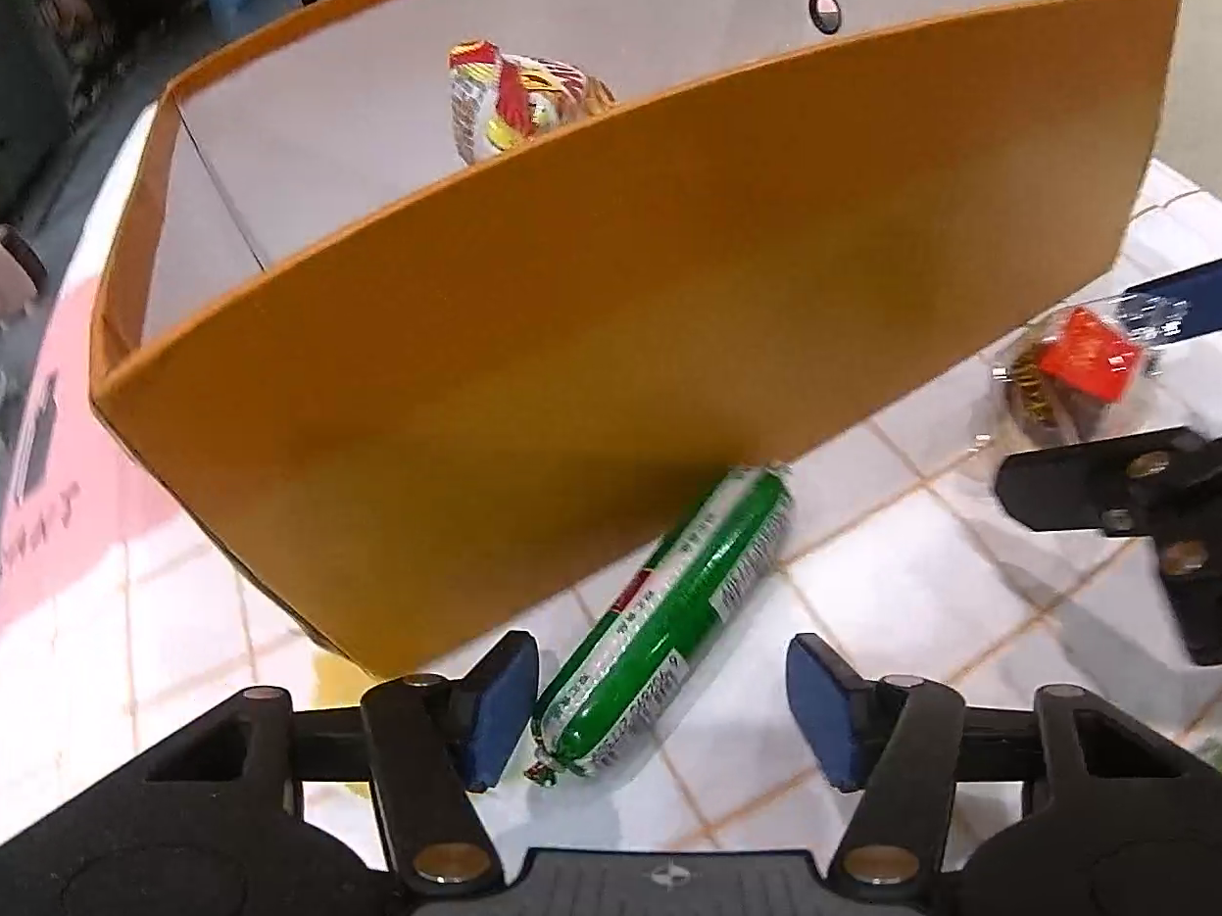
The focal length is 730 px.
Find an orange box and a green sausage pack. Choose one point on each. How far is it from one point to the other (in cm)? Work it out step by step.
Orange box: at (626, 352), depth ≈ 13.9 cm
Green sausage pack: at (665, 631), depth ≈ 14.8 cm
Gap across the image ≈ 5.6 cm
Depth gap = 14.8 - 13.9 = 0.9 cm
Straight-line distance = √(gap across the image² + depth gap²) = √(5.6² + 0.9²) = 5.7 cm
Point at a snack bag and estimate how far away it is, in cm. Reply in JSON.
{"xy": [518, 97], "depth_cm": 17.9}
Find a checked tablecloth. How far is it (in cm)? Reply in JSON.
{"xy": [910, 597], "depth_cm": 17.5}
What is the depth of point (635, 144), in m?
0.108
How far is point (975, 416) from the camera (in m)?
0.205
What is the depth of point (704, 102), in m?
0.109
